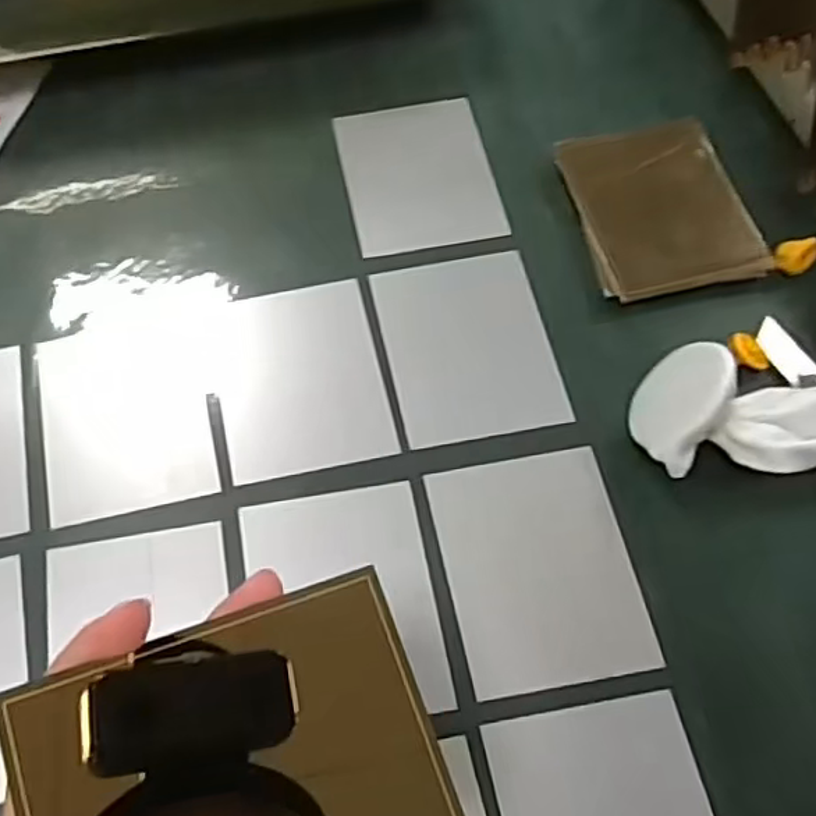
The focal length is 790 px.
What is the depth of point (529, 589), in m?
0.348
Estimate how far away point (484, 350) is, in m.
0.395
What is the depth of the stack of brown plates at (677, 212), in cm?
41.9
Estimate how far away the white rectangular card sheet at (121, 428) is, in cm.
39.2
